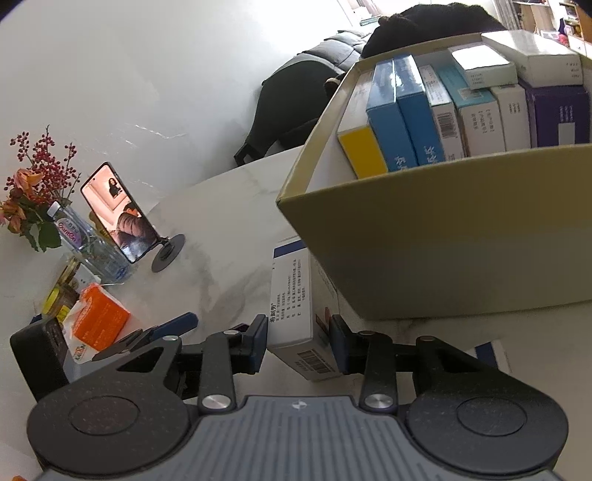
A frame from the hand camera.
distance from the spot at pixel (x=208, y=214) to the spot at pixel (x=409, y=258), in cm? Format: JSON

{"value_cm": 40.4}

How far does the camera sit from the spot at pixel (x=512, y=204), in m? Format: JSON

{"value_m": 0.083}

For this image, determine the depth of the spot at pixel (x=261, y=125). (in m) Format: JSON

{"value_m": 1.016}

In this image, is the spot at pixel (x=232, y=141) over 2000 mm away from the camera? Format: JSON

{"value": false}

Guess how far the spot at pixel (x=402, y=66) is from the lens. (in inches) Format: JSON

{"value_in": 8.5}

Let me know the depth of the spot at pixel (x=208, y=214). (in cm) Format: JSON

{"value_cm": 46.3}

